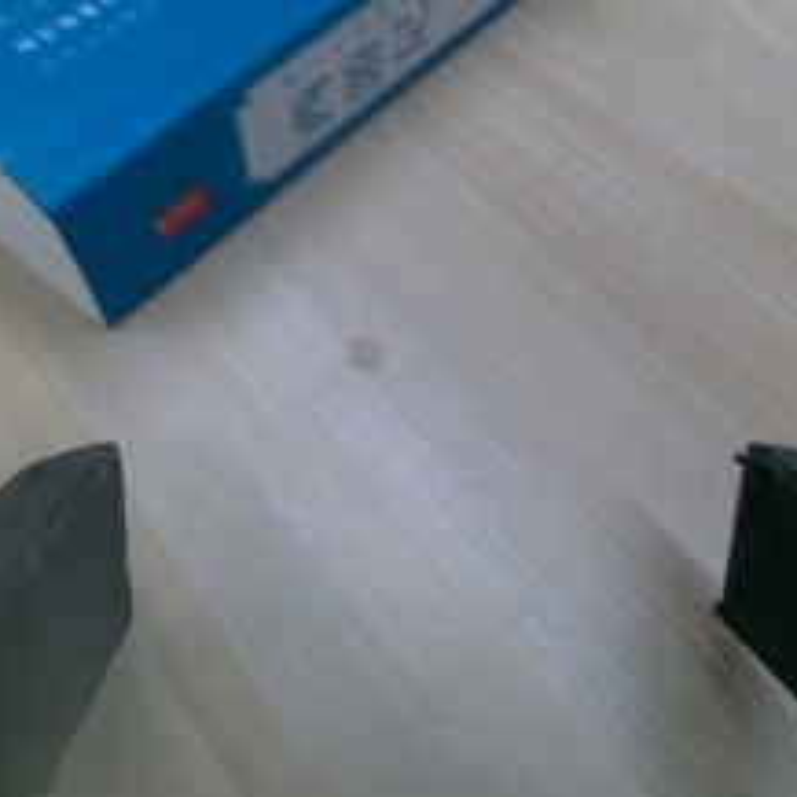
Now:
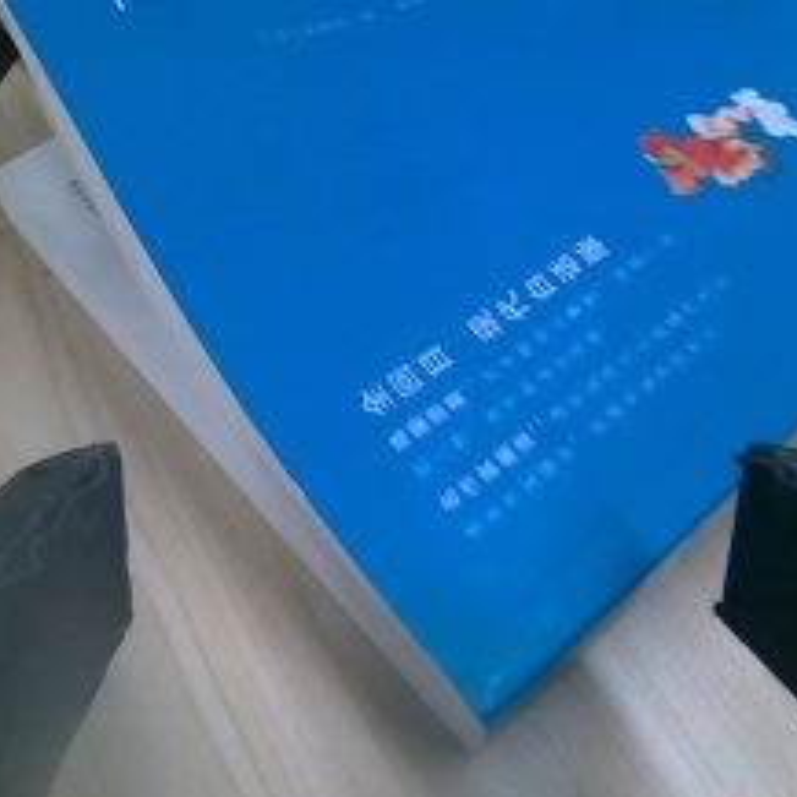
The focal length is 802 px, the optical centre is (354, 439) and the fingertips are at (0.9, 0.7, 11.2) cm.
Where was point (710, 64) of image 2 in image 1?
out of view
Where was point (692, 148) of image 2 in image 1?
out of view
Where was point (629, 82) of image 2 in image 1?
out of view
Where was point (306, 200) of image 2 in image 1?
out of view
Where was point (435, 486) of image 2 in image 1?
[10, 33]
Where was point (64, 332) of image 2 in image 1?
out of view
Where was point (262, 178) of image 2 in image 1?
out of view
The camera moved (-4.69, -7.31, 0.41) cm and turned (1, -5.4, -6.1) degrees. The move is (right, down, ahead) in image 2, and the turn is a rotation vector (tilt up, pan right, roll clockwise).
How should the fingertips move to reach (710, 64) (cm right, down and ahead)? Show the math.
In image 1: out of view, so can't triangulate
Estimated depth ≈ 16.7 cm
Right of the camera = (x - centre x) · depth / focal length = (710 - 354) · 16.7 / 802 = 7.4 cm
Down from the camera = (y - centre y) · depth / focal length = (64 - 439) · 16.7 / 802 = -7.8 cm
From the fingertips = (right, down, depth) - fingertips = (7.4, -7.8, 16.7) - (0.9, 0.7, 11.2) = (6.5, -8.5, 5.5) cm
Between the fingers? no
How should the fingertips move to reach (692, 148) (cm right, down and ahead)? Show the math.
In image 1: out of view, so can't triangulate
Estimated depth ≈ 15.5 cm
Right of the camera = (x - centre x) · depth / focal length = (692 - 354) · 15.5 / 802 = 6.5 cm
Down from the camera = (y - centre y) · depth / focal length = (148 - 439) · 15.5 / 802 = -5.6 cm
From the fingertips = (right, down, depth) - fingertips = (6.5, -5.6, 15.5) - (0.9, 0.7, 11.2) = (5.6, -6.3, 4.3) cm
Between the fingers? no
